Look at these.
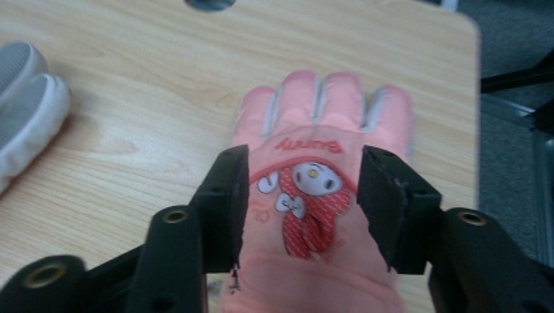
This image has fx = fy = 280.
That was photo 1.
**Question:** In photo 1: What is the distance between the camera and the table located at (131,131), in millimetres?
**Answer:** 190

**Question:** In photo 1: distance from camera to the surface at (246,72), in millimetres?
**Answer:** 221

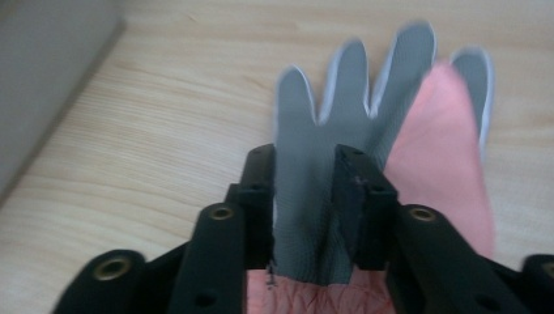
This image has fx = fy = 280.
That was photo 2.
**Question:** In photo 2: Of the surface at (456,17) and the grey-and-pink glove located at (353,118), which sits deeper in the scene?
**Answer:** surface at (456,17)

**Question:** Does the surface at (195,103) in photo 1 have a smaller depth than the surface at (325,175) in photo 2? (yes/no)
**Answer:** No.

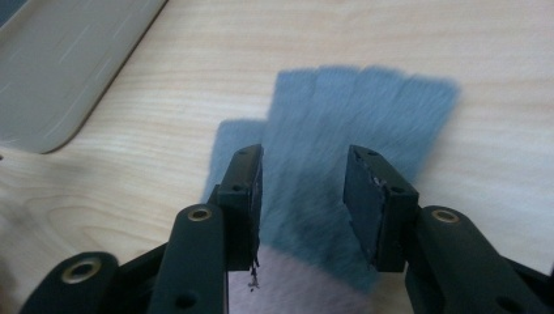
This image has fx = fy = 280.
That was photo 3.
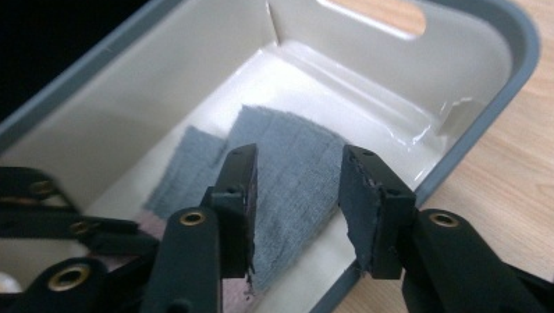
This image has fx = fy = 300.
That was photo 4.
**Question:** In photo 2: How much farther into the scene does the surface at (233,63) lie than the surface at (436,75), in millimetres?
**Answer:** 71

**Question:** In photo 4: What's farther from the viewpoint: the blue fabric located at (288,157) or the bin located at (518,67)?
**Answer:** blue fabric

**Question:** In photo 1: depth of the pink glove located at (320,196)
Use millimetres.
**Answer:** 132

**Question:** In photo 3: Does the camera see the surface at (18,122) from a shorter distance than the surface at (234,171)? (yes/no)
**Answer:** No.

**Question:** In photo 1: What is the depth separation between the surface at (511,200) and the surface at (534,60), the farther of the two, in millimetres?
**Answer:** 243

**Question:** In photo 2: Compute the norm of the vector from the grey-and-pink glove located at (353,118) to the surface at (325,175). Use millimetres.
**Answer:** 44

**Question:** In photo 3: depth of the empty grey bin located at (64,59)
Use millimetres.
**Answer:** 199

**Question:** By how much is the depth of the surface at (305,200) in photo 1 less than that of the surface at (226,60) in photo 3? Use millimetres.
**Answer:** 71

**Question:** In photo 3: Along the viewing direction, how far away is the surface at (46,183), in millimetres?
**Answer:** 200

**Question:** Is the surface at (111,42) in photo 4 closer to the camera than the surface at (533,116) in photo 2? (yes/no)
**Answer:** No.

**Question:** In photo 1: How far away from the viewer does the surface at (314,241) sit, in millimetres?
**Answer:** 127

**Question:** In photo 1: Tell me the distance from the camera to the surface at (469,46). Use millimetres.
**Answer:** 258

